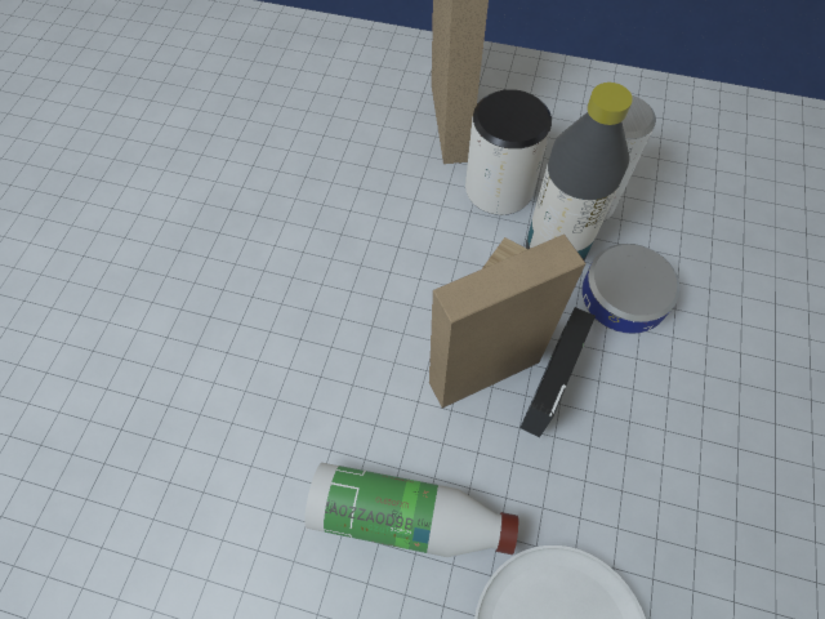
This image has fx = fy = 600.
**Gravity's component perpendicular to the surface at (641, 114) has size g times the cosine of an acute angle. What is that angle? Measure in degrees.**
~0°

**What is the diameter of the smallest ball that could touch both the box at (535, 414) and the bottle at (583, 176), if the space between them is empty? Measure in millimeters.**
~69mm

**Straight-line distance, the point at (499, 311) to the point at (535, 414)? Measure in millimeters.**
~126mm

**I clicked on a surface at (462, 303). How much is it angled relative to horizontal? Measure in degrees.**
~0°

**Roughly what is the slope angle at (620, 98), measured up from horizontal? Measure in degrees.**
~0°

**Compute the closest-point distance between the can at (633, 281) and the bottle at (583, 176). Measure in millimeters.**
~10mm

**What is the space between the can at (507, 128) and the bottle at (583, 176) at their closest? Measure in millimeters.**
~24mm

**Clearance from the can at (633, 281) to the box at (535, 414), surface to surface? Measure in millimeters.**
~30mm

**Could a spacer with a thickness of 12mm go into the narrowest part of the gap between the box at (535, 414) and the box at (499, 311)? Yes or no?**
no

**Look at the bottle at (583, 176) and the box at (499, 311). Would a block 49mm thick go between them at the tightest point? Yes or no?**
yes

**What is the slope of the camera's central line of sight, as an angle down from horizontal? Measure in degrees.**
~63°

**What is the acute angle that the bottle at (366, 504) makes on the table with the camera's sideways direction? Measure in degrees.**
~11°

